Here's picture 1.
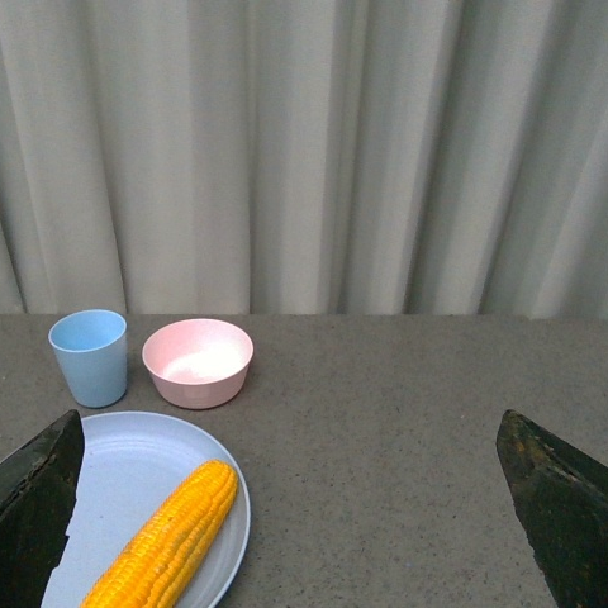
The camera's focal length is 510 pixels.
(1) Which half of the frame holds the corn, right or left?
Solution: Left.
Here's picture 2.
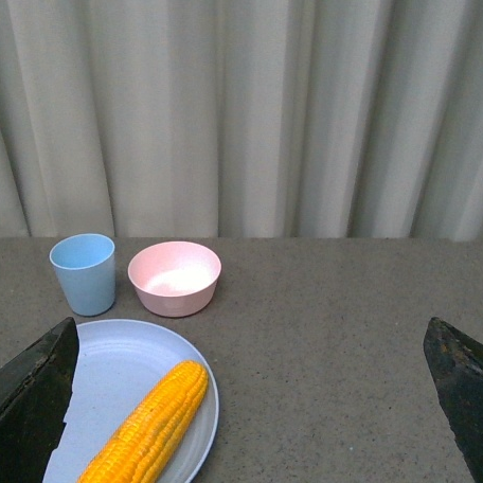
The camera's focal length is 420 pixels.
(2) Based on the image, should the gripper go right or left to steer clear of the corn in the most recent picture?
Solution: Right.
